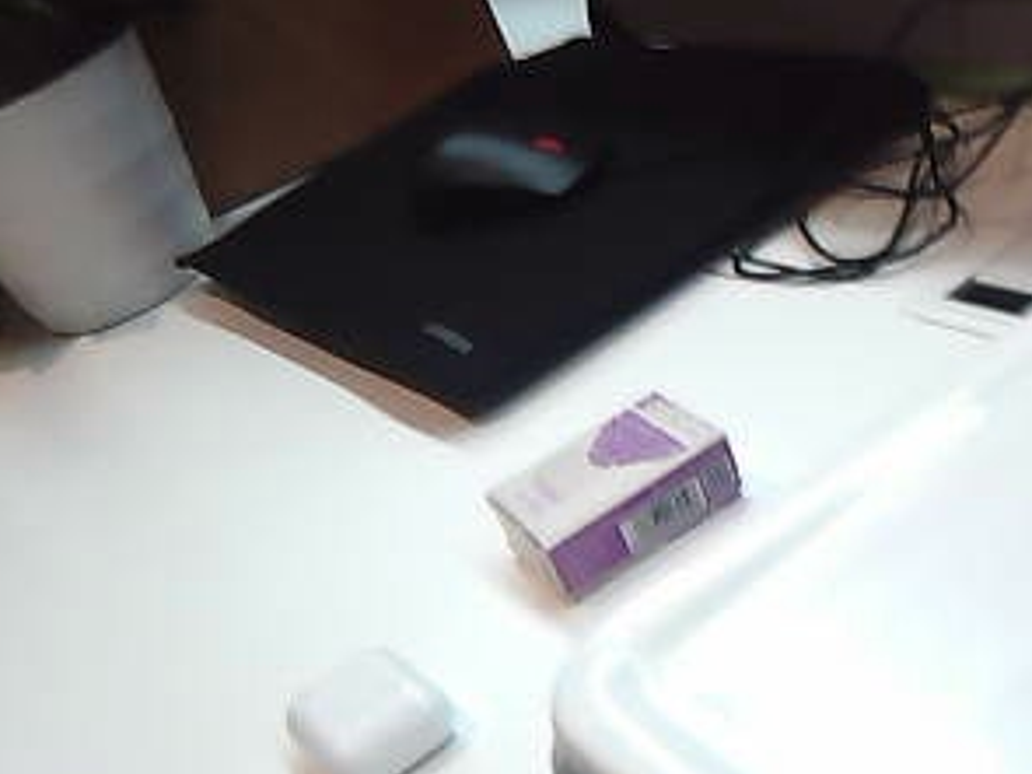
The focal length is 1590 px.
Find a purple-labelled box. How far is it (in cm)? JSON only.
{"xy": [617, 499], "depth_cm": 52.1}
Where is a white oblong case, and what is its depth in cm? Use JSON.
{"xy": [372, 723], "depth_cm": 48.2}
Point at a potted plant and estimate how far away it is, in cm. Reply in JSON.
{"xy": [36, 127], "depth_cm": 84.8}
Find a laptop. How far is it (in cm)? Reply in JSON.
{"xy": [568, 201], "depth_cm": 75.7}
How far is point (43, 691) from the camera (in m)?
0.605
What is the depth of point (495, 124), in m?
0.878
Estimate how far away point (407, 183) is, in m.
0.842
